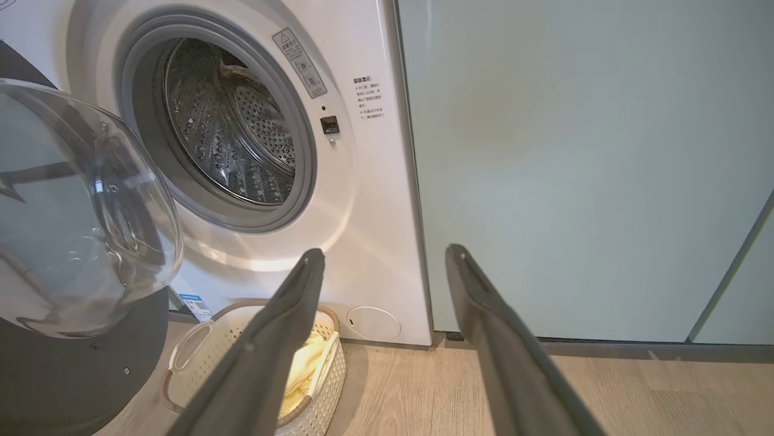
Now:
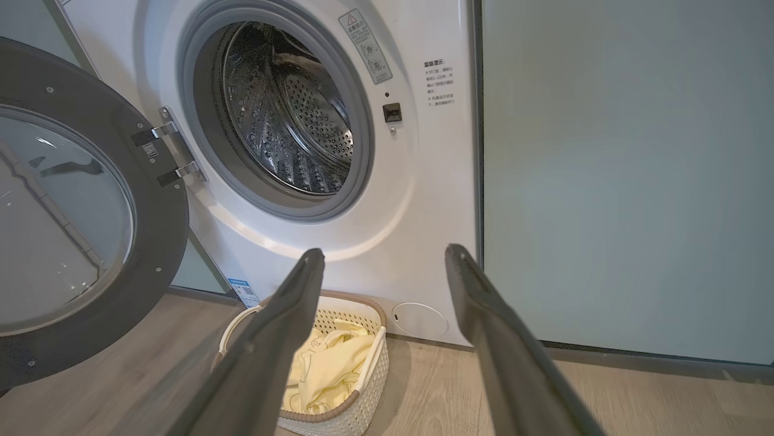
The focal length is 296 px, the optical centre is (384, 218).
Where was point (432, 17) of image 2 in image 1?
[357, 38]
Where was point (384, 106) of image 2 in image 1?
[322, 119]
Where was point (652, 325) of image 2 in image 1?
[581, 313]
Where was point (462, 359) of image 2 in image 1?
[416, 358]
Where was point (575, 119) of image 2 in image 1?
[492, 130]
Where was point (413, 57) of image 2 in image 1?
[343, 74]
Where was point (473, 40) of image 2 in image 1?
[396, 59]
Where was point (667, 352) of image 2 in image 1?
[598, 338]
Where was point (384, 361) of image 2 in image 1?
[339, 365]
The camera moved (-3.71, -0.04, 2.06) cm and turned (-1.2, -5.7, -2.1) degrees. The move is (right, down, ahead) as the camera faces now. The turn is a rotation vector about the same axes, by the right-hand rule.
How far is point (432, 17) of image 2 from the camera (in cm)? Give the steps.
Same point in image 1: (357, 38)
Lens distortion: small
Without the rotation = (357, 38) rotated by (1.2, 5.7, 2.1) degrees = (393, 30)
Shift in x = 393 - 432 = -39 px
Pixels from centre = 393 - 384 = 9 px
Depth = (focal length * move right - pixels from centre * move ahead) / shift = (296 * (-3.71) - 9 * 2.06) / (-39) = (-1098.16 - 18.54) / (-39) = -1116.7 / (-39) = 28.6 cm
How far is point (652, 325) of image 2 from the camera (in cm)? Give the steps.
Same point in image 1: (581, 313)
Lens distortion: too large to triangulate
Estimated depth: about 41.0 cm
